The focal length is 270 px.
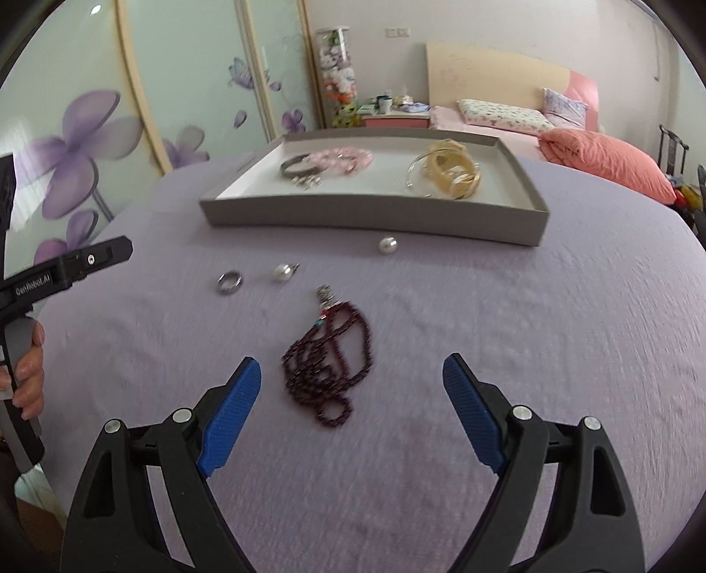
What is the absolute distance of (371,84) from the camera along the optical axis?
1.703m

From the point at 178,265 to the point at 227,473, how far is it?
20.1 cm

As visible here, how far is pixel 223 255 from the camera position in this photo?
0.226 meters

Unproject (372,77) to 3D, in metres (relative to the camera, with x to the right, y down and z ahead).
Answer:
(0.156, -1.621, 1.656)

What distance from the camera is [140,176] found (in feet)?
2.008

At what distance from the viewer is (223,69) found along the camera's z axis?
0.860 metres

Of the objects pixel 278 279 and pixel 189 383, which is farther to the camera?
pixel 278 279

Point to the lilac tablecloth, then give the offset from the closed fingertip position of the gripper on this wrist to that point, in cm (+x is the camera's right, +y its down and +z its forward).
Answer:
[530,353], offset (10.3, 0.3, 0.2)

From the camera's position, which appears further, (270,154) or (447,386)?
(270,154)

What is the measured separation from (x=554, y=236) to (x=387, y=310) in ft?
0.586

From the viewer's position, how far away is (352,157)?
330mm

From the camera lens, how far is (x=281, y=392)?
0.443 ft

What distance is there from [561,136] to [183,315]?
4.906 feet

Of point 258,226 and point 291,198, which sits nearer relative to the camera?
point 291,198

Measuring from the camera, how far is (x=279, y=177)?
12.71 inches

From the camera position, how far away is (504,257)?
0.607 ft

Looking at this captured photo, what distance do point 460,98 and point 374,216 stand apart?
6.768ft

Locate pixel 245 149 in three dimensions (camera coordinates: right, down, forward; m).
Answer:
(-0.548, -0.696, 1.185)
